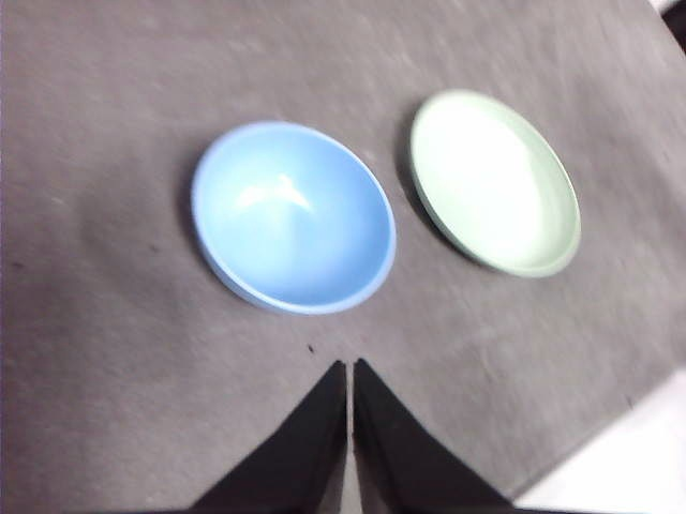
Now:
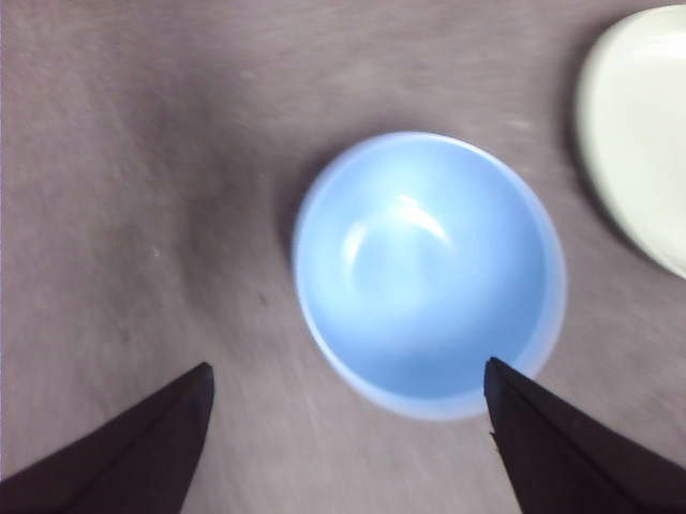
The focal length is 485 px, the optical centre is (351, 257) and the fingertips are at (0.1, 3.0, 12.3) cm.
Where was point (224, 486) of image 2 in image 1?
[104, 401]
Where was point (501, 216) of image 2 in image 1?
[354, 199]
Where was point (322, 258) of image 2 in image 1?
[213, 209]
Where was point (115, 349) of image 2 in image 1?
[6, 272]
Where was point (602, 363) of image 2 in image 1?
[429, 322]
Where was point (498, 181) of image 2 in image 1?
[355, 173]
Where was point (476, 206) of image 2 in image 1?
[337, 189]
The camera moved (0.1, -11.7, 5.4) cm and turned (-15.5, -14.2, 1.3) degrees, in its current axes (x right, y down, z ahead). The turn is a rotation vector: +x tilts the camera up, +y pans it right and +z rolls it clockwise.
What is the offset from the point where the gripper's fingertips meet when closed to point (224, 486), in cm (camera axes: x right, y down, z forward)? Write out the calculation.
Same point in image 1: (104, 401)
Lens distortion: small
With the camera's turn undone = (104, 401) rotated by (15.5, 14.2, -1.3) degrees = (249, 263)
Shift in y = 263 − 486 = -223 px
Pixels from centre = 263 − 257 = 6 px
Depth = (focal length × move down − pixels from centre × move ahead) ÷ shift = (485 × (-11.7) − 6 × 5.4) ÷ (-223) = (-5674.5 − 32.4) ÷ (-223) = -5706.9 ÷ (-223) = 25.6 cm
Right of the camera = (x − centre x) × depth ÷ focal length = (224 − 351) × 25.6 ÷ 485 = -6.7 cm
Down from the camera = (y − centre y) × depth ÷ focal length = (486 − 257) × 25.6 ÷ 485 = 12.1 cm
From the fingertips = (right, down, depth) − fingertips = (-6.7, 12.1, 25.6) − (0.1, 3.0, 12.3) = (-6.8, 9.1, 13.3) cm
Between the fingers? no
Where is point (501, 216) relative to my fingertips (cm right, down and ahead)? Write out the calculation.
Same point in image 1: (354, 199)
Lens distortion: small
With the camera's turn undone = (354, 199) rotated by (15.5, 14.2, -1.3) degrees = (480, 51)
Shift in y = 51 − 216 = -165 px
Pixels from centre = 51 − 257 = -206 px
Depth = (focal length × move down − pixels from centre × move ahead) ÷ shift = (485 × (-11.7) − (-206) × 5.4) ÷ (-165) = (-5674.5 − (-1112.4)) ÷ (-165) = -4562.1 ÷ (-165) = 27.6 cm
Right of the camera = (x − centre x) × depth ÷ focal length = (501 − 351) × 27.6 ÷ 485 = 8.5 cm
Down from the camera = (y − centre y) × depth ÷ focal length = (216 − 257) × 27.6 ÷ 485 = -2.3 cm
From the fingertips = (right, down, depth) − fingertips = (8.5, -2.3, 27.6) − (0.1, 3.0, 12.3) = (8.4, -5.3, 15.3) cm
Between the fingers? no
